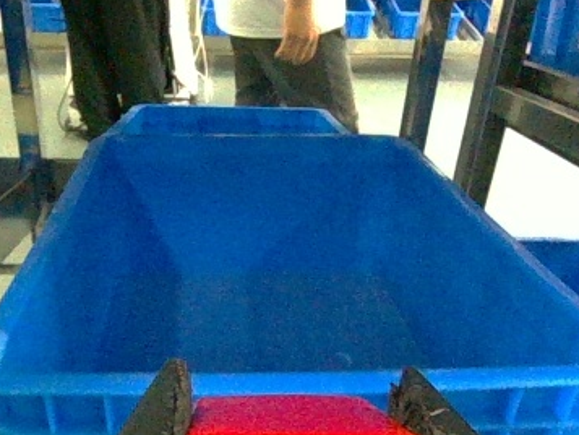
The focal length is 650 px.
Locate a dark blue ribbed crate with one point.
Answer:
[313, 231]

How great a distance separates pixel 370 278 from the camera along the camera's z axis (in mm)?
747

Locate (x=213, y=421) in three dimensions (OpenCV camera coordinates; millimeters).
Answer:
(-10, 26, 83)

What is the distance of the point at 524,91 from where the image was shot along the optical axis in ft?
3.416

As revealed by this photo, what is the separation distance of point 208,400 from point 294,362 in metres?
0.527

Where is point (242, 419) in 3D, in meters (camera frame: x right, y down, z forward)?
(-0.006, 0.027, 0.084)

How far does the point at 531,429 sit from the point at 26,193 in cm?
92.2

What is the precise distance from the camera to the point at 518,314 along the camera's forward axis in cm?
43.1

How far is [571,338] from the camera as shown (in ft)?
1.195

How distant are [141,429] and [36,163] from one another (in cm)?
110.2

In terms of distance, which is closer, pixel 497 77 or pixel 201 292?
pixel 201 292

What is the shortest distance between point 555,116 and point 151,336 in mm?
646

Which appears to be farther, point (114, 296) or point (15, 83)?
point (15, 83)

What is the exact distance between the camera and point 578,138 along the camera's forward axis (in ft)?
2.926

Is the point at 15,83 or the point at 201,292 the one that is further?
the point at 15,83

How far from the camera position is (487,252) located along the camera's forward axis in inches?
18.85

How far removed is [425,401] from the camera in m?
0.087

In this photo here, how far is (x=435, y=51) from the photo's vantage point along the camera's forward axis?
3.613 ft
